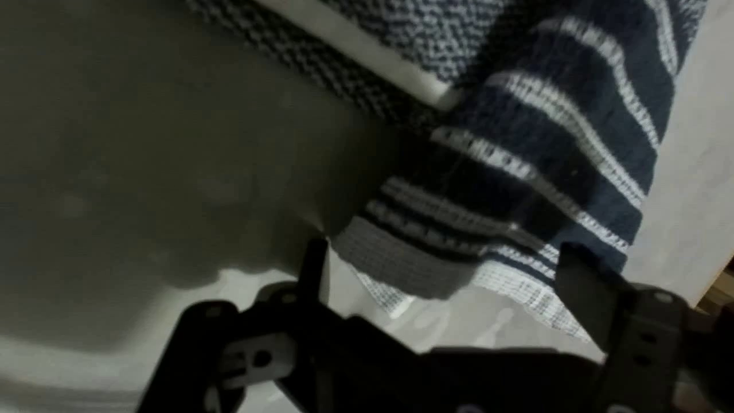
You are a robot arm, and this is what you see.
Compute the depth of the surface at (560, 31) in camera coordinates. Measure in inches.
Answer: Close to 4.4in.
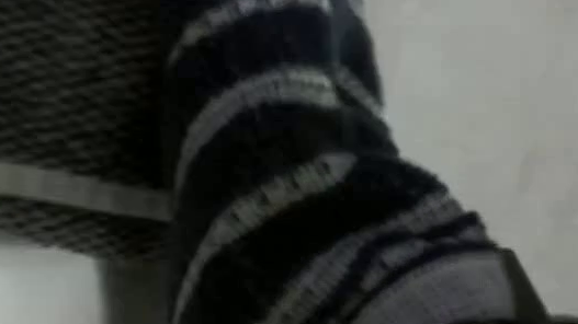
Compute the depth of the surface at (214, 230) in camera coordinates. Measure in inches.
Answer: Close to 6.1in.
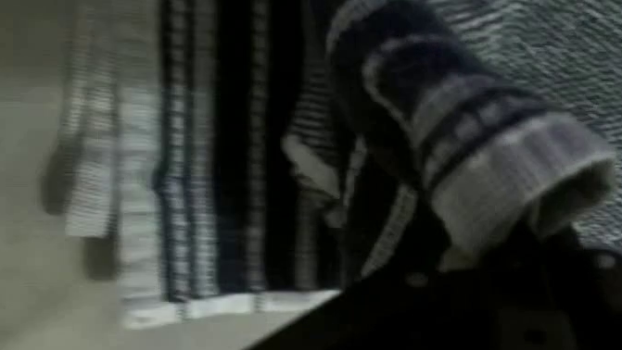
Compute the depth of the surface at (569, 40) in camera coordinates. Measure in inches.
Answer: Close to 9.8in.
